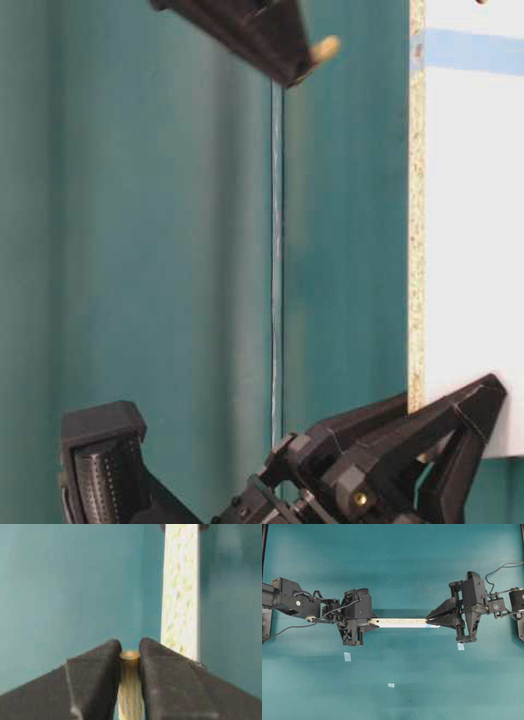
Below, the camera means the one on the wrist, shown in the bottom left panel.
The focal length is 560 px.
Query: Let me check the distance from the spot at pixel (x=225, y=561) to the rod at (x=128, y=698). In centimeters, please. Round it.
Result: 19
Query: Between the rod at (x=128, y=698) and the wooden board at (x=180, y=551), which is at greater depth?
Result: wooden board
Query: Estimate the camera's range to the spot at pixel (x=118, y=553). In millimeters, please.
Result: 349
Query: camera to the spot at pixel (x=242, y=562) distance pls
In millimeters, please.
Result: 327
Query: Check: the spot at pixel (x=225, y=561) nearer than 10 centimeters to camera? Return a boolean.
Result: false
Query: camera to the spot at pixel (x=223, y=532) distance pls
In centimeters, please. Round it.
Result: 34
